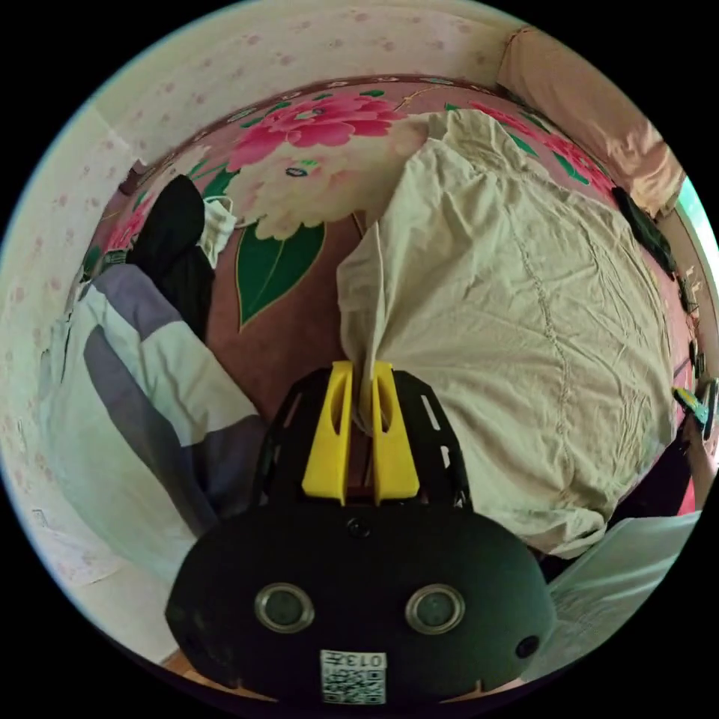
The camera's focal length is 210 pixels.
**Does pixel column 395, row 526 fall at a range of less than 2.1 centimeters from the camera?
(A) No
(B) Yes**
A

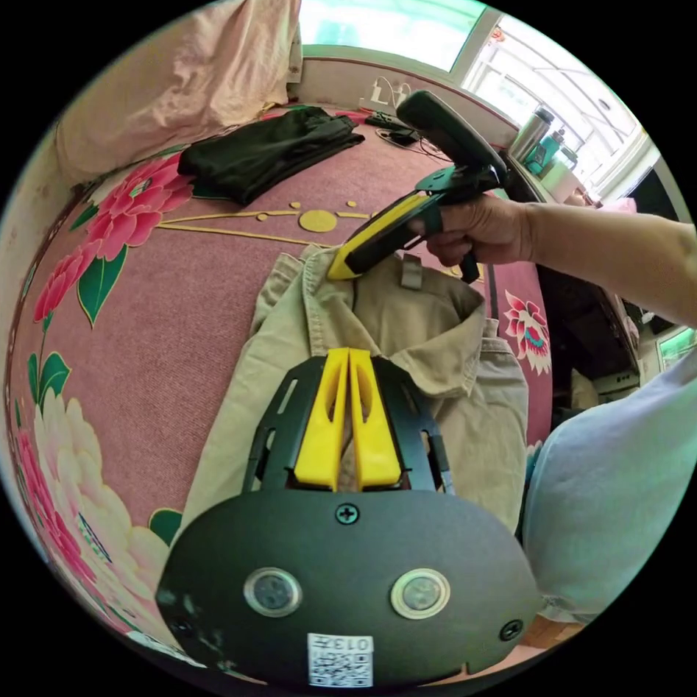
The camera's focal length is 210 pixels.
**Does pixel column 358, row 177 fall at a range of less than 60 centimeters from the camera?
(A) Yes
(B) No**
A

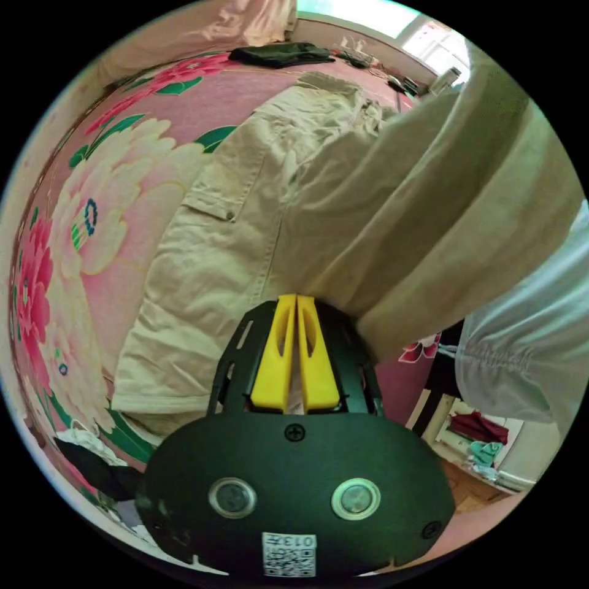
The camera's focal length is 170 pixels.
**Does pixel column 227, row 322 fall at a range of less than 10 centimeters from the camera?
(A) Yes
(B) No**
B

